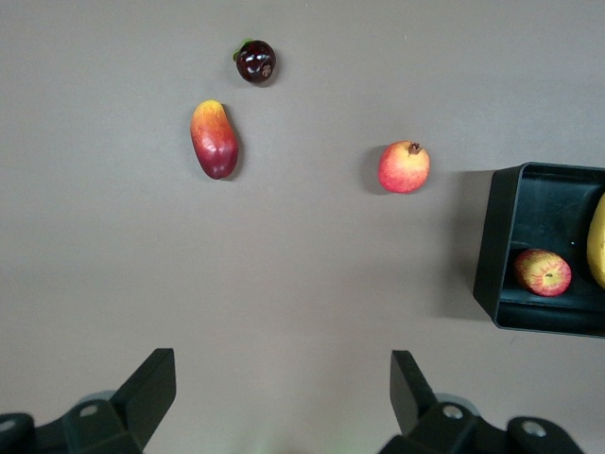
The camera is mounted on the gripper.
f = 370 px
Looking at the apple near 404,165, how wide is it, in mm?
About 74 millimetres across.

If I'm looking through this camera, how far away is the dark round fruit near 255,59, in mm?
Looks like 543 millimetres.

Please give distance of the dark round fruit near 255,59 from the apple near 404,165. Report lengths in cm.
About 27.1 centimetres, straight-line.

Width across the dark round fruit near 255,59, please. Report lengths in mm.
Around 57 millimetres, I'd say.

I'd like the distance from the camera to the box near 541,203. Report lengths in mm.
Around 600 millimetres.

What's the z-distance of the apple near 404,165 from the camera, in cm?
Its depth is about 53.2 centimetres.

